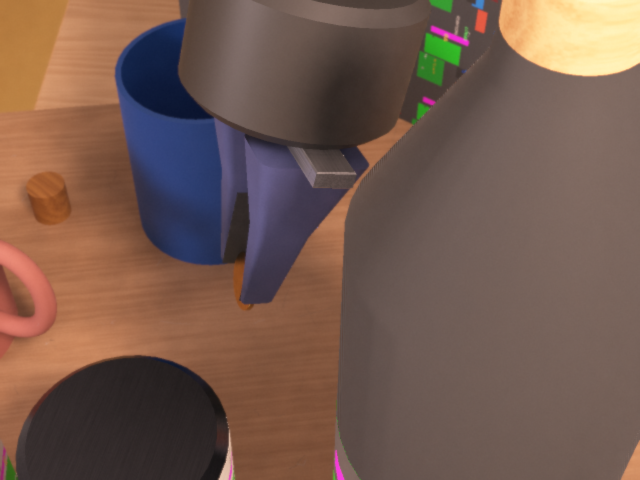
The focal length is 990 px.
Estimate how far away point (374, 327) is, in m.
0.23
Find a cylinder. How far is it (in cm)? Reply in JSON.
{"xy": [48, 198], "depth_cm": 54.4}
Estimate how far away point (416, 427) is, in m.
0.24
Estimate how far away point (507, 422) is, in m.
0.22
